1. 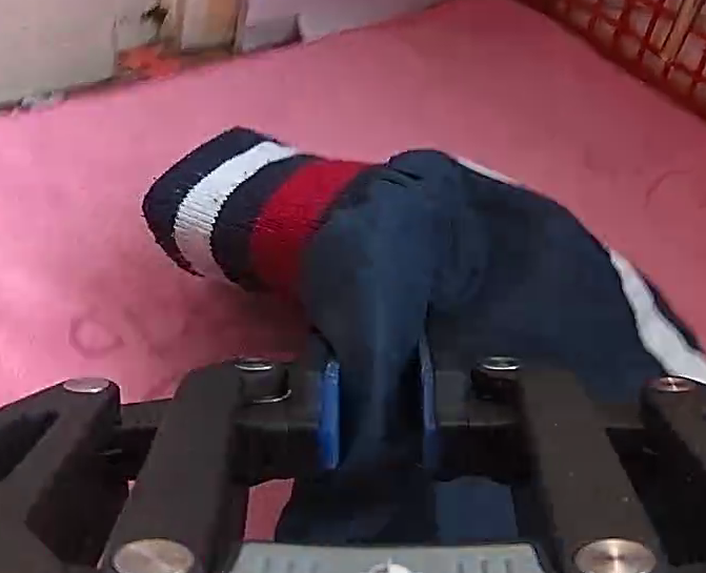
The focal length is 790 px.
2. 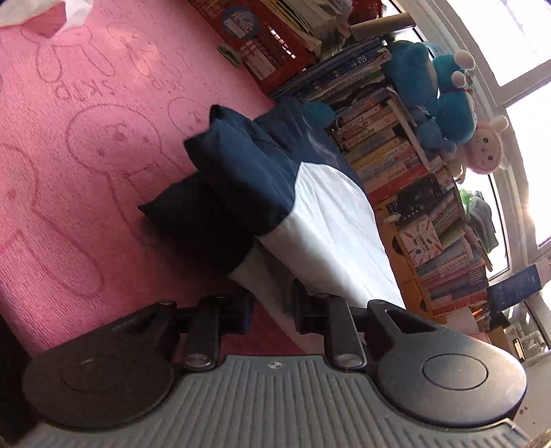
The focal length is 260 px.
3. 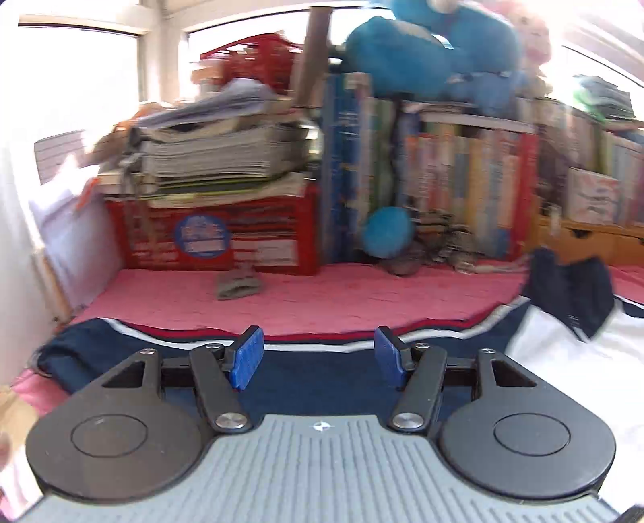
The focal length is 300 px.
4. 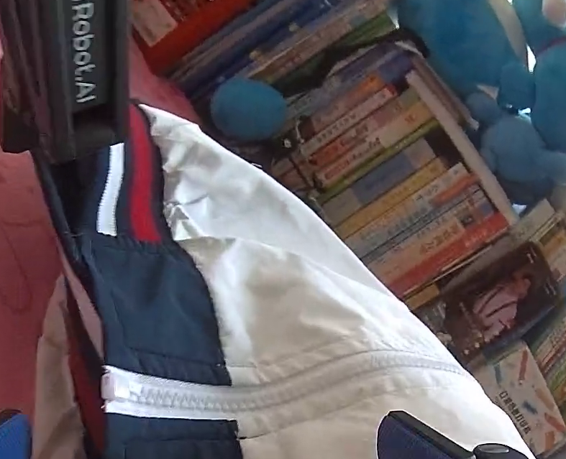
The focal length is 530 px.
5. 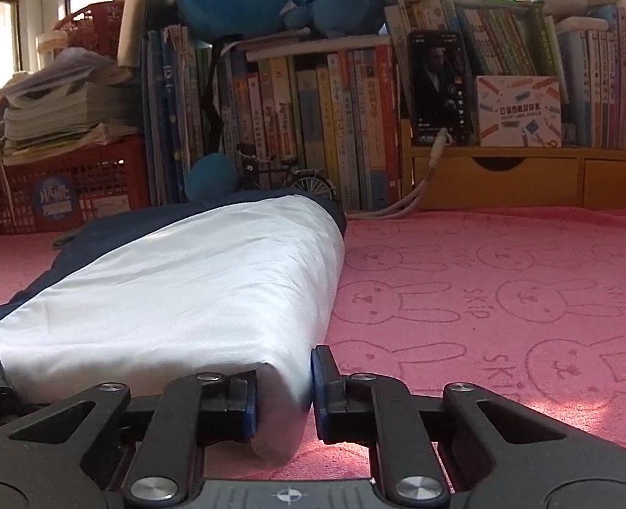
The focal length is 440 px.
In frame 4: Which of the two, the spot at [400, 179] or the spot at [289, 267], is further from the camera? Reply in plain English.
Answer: Given the spot at [400, 179] and the spot at [289, 267], the farther one from the lens is the spot at [400, 179].
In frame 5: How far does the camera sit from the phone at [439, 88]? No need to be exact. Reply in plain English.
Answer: The z-distance from the camera to the phone at [439, 88] is 56 centimeters.
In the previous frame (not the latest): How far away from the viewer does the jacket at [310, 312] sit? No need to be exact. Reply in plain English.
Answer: In camera coordinates, the jacket at [310, 312] has a depth of 23 centimeters.
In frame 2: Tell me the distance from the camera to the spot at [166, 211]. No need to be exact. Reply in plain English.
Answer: Seen from the camera, the spot at [166, 211] lies at a depth of 12 centimeters.
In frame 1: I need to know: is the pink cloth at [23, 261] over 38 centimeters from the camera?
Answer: No
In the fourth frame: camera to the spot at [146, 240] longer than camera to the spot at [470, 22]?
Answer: No
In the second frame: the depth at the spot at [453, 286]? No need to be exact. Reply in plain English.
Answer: Relative to the camera, the spot at [453, 286] sits at a depth of 65 centimeters.
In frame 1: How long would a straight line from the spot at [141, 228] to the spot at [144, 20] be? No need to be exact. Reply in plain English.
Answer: The actual distance between the spot at [141, 228] and the spot at [144, 20] is close to 10 centimeters.
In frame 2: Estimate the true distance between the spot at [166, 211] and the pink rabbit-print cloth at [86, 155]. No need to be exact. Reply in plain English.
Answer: As the crow flies, the spot at [166, 211] to the pink rabbit-print cloth at [86, 155] is 6 centimeters.
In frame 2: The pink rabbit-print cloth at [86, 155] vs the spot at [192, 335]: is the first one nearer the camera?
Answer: No
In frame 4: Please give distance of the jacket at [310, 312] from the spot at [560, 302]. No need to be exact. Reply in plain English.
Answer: The vector from the jacket at [310, 312] to the spot at [560, 302] has a length of 48 centimeters.
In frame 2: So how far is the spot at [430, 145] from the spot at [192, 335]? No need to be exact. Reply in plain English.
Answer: The direct distance between the spot at [430, 145] and the spot at [192, 335] works out to 66 centimeters.
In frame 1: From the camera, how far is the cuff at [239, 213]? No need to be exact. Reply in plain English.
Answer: Relative to the camera, the cuff at [239, 213] sits at a depth of 16 centimeters.
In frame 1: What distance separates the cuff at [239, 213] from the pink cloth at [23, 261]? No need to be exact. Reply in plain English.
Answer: The cuff at [239, 213] and the pink cloth at [23, 261] are 7 centimeters apart.
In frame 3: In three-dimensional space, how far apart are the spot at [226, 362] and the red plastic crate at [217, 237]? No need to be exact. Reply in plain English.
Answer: The estimated distance from the red plastic crate at [217, 237] to the spot at [226, 362] is 37 centimeters.
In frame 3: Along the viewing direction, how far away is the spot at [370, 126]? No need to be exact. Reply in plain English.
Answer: From the lens, the spot at [370, 126] is about 37 centimeters away.
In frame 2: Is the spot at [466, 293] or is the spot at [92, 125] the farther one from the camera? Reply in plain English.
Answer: Of the spot at [466, 293] and the spot at [92, 125], the one with the larger depth is the spot at [466, 293].
